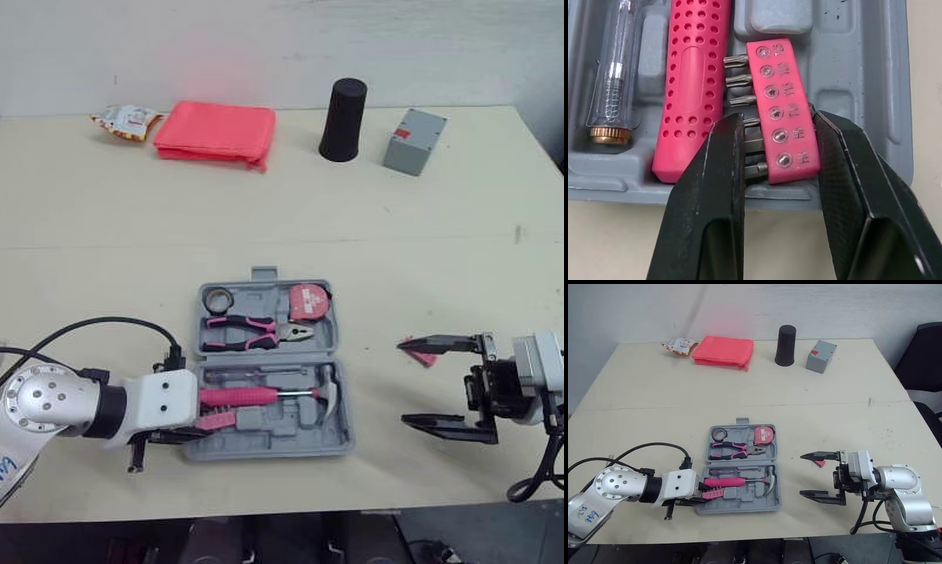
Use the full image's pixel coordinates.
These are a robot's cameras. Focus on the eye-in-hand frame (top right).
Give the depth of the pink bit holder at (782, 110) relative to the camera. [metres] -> 0.095 metres.
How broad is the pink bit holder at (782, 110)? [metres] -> 0.016 metres.
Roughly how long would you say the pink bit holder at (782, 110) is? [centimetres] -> 4.8 centimetres.
